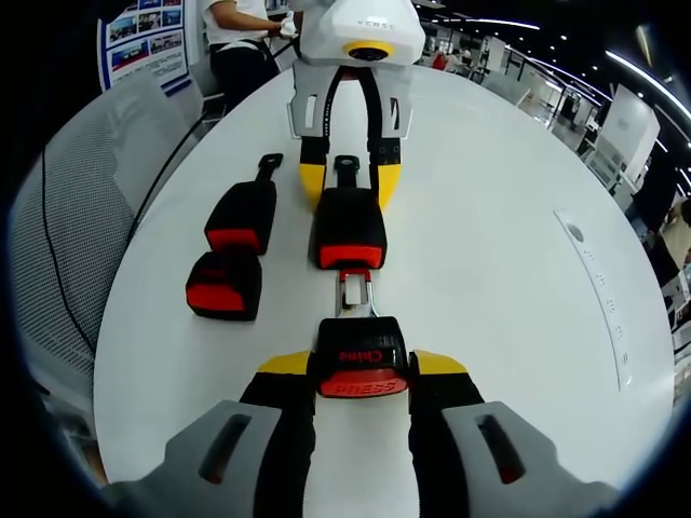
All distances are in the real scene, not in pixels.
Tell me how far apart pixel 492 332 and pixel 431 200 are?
15.3 centimetres

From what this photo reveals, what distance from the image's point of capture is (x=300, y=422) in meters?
0.06

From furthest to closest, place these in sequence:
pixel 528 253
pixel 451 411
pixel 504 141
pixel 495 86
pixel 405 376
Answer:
pixel 495 86
pixel 504 141
pixel 528 253
pixel 405 376
pixel 451 411

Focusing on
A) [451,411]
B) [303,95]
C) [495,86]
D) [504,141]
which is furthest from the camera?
[495,86]

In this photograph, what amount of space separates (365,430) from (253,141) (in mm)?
379

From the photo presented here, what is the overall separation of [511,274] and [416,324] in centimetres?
12.1

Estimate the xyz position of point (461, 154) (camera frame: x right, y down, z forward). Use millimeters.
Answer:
(167, -161, 302)

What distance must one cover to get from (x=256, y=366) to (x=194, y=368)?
4.9 centimetres

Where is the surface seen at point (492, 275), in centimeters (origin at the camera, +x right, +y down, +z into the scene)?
(13.0, 1.6, 18.6)

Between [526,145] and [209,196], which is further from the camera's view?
[526,145]

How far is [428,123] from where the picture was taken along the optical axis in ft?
1.17

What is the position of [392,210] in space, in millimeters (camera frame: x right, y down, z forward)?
(38, -48, 223)

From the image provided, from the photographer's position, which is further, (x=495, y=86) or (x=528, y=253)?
(x=495, y=86)

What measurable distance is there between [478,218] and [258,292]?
0.769 ft

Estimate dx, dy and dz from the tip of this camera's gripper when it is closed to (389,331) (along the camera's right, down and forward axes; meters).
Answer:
(0.016, -0.020, 0.000)

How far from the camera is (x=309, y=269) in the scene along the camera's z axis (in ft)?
0.57

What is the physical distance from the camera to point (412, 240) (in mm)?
202

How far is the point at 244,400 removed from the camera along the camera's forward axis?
0.06 m

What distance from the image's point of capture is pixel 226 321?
14.2cm

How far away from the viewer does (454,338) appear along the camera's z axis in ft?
0.49

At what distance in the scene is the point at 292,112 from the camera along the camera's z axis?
0.15 m

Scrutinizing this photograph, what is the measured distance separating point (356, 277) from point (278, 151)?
22.2 cm

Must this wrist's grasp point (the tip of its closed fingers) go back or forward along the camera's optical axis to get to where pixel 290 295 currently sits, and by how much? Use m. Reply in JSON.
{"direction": "forward", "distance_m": 0.035}

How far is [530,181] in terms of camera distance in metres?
0.30

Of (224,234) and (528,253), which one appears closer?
(224,234)

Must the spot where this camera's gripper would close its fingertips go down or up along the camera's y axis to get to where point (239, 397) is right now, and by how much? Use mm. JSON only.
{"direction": "down", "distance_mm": 27}

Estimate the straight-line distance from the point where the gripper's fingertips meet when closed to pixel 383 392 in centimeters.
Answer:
2.3
